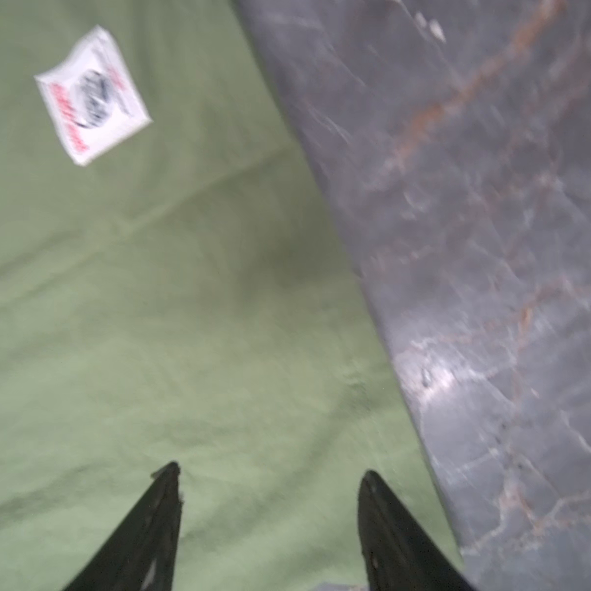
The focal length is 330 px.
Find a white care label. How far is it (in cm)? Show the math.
Location: (88, 91)
Edges: (50, 115), (130, 77)
Size in the image = √((130 − 50)² + (115 − 77)²) = 89 px
Actual size ≈ 4.4 cm
Depth = focal length × actual size ÷ size in the image = 330 × 4.4 ÷ 89 = 16.3 cm
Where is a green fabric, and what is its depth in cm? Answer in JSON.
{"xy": [72, 325], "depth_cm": 17.5}
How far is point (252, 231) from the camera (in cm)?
15.5
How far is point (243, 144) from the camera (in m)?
0.149
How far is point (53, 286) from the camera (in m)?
0.173
